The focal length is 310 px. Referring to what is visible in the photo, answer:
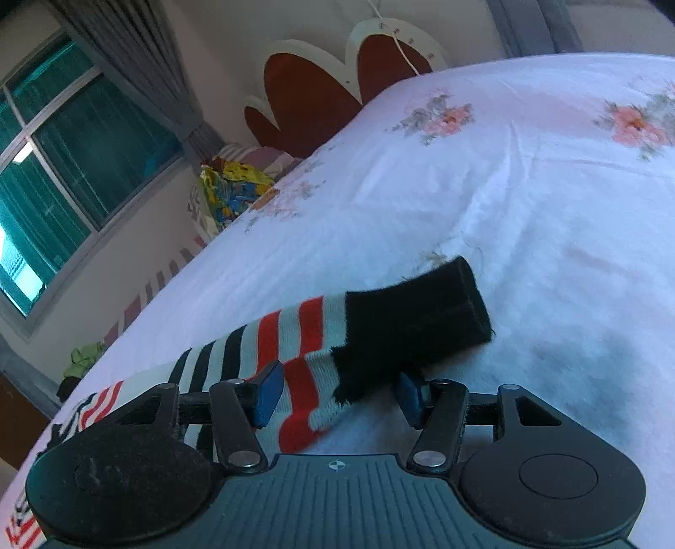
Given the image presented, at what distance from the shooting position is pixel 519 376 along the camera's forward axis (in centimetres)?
13.0

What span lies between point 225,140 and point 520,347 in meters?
1.958

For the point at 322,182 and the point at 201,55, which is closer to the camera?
the point at 322,182

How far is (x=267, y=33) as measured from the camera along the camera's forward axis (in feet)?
3.316

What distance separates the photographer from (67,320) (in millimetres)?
1403

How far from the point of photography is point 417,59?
2.199 ft

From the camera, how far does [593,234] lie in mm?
151

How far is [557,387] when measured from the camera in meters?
0.115

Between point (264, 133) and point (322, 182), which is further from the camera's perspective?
point (264, 133)

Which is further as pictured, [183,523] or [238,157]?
[238,157]

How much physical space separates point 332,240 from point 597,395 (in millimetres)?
256

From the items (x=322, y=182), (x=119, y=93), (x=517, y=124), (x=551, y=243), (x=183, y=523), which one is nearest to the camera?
(x=183, y=523)

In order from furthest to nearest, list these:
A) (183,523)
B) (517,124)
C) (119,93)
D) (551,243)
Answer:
(119,93)
(517,124)
(551,243)
(183,523)

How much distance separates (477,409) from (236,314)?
0.856 ft

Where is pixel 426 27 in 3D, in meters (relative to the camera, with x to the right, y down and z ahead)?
(0.235, -0.703, 0.597)

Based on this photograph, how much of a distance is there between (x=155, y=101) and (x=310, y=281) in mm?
1799

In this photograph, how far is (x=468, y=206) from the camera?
0.233 meters

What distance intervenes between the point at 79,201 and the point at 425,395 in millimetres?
2072

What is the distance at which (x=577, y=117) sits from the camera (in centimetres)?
22.2

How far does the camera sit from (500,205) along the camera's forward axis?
214 mm

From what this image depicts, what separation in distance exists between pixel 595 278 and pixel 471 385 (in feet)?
0.316

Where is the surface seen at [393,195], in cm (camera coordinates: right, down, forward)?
(5.5, -9.5, 30.3)

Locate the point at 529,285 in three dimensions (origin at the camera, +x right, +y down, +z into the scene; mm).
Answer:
(110, -3, 159)
